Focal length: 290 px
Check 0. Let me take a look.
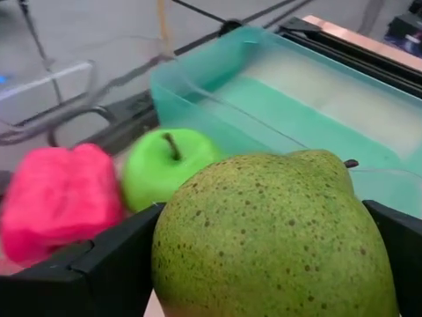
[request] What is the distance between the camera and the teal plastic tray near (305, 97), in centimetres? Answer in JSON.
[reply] {"estimate_cm": 34.8}
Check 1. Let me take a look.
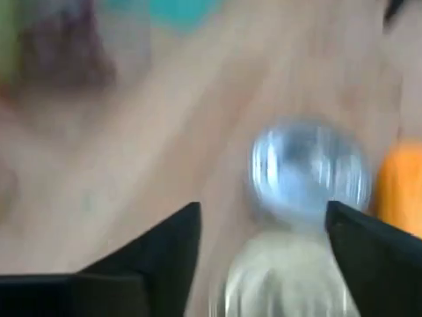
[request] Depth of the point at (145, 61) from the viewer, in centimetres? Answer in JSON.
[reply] {"estimate_cm": 30.1}
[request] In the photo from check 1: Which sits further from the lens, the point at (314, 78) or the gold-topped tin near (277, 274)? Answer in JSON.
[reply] {"estimate": "point at (314, 78)"}
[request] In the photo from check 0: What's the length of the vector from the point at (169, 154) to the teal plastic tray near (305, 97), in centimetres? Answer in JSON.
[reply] {"estimate_cm": 22.9}
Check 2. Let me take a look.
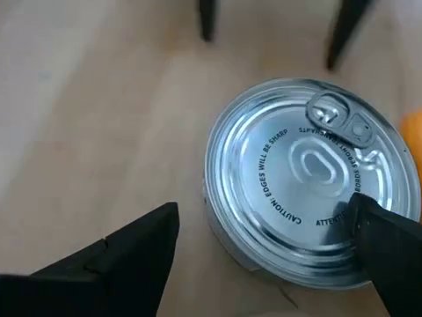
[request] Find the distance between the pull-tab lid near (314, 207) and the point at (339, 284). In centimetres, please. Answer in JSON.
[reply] {"estimate_cm": 2.7}
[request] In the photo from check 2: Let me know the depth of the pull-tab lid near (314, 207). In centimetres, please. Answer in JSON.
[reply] {"estimate_cm": 10.1}
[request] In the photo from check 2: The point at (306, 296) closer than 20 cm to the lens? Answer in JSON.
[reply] {"estimate": true}
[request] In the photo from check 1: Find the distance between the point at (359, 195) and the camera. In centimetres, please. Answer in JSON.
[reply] {"estimate_cm": 18.4}
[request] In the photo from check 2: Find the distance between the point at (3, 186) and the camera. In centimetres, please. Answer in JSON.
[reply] {"estimate_cm": 11.2}
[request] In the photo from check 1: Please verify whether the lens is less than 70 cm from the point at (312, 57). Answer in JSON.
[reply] {"estimate": true}
